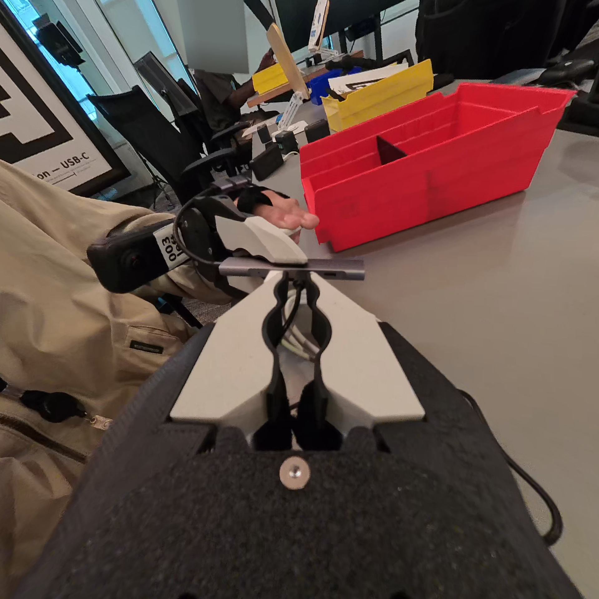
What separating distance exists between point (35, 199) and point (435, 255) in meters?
0.513

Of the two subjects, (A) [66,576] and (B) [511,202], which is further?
(B) [511,202]

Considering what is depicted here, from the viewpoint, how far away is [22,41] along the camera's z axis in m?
0.414

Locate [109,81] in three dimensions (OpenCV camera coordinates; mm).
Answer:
(-2727, -3120, 3598)

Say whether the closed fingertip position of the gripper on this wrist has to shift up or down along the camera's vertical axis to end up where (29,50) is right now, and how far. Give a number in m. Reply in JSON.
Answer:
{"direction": "up", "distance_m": 0.402}

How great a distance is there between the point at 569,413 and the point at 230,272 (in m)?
0.251

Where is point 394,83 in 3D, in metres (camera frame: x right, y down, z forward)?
(0.275, -0.628, 0.731)

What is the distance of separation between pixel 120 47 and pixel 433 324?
5.632 meters

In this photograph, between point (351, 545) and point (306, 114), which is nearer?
point (351, 545)

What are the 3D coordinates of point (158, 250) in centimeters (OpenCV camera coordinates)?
(-13.0, -4.5, 23.1)

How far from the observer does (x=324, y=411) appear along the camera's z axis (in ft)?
0.240

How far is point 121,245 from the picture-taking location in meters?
0.200

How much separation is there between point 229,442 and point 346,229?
324mm

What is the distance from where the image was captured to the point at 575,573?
12.7 cm

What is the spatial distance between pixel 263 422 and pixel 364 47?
15.778ft

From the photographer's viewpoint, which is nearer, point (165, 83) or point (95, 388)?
point (95, 388)

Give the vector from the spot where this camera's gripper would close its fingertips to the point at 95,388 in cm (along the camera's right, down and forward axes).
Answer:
(-22.9, 11.6, 13.1)

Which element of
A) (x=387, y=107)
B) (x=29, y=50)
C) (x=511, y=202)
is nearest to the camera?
(x=511, y=202)

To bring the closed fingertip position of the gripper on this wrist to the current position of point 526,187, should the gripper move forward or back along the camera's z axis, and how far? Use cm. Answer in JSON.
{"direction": "forward", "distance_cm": 17.9}

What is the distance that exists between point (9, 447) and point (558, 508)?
0.414 meters

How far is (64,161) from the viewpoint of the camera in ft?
1.589

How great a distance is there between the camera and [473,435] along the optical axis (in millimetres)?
59

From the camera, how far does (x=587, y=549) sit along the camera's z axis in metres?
0.130

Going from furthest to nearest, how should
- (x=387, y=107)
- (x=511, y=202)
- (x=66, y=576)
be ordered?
1. (x=387, y=107)
2. (x=511, y=202)
3. (x=66, y=576)

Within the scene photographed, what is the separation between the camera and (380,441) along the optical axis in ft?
0.199

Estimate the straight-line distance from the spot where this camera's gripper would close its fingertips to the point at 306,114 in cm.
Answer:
148.6

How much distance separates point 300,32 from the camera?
9.240 feet
